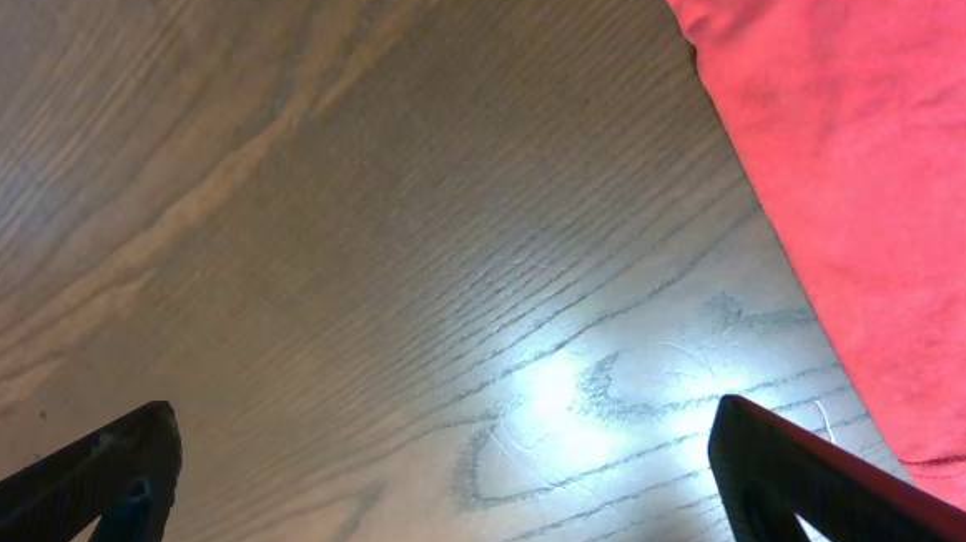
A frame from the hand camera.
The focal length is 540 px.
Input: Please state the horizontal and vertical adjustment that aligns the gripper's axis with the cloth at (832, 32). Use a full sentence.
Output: The gripper is lined up with the cloth once it moves 0.146 m right and 0.061 m up.
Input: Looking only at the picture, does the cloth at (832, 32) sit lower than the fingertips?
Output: No.
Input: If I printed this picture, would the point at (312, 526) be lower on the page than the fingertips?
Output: Yes.
